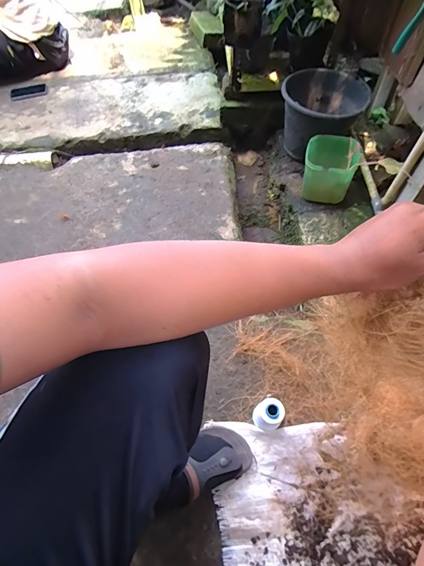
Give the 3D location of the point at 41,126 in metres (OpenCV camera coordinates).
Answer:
(-0.706, -0.650, 1.305)

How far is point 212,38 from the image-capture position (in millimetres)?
1446

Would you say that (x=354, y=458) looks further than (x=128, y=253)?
Yes

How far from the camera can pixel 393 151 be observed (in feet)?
3.667

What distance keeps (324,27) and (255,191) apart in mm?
577

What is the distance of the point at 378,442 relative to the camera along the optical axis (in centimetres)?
59.6

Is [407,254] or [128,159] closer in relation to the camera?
[407,254]

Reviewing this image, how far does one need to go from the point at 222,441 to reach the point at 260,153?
1.084m

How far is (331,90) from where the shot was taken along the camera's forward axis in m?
1.071

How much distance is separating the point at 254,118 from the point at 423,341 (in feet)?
3.782

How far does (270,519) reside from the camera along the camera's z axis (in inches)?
23.79

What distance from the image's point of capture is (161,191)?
1.068 m

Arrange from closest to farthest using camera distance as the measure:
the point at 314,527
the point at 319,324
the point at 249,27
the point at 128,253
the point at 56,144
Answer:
1. the point at 128,253
2. the point at 314,527
3. the point at 319,324
4. the point at 249,27
5. the point at 56,144

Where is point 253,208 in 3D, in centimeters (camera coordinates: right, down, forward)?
(14.8, -27.2, 115.6)

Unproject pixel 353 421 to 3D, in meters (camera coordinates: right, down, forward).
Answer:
(0.290, 0.283, 0.659)

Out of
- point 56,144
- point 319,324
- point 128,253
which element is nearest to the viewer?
point 128,253

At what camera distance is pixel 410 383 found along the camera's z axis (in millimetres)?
668

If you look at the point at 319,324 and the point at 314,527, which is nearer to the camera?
the point at 314,527

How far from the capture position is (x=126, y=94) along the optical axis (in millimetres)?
1320

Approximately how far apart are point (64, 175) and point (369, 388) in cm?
114.8

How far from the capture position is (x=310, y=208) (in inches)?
40.46

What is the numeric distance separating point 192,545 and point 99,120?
1.377 metres

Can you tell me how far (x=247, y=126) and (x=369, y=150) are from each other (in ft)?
1.511
